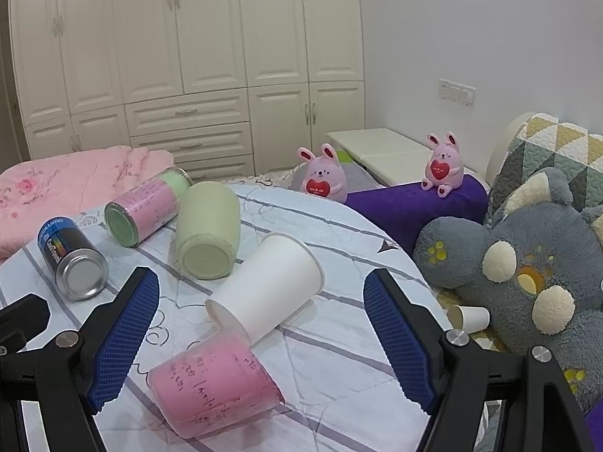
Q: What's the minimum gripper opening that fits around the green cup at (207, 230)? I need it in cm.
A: 7.0 cm
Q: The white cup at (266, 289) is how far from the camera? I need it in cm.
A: 25.1 cm
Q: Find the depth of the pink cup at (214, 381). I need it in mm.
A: 167 mm
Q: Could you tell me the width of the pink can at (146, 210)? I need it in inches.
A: 2.5 in
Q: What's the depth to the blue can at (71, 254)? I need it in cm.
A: 29.8 cm
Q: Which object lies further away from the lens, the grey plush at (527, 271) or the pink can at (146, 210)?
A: The grey plush
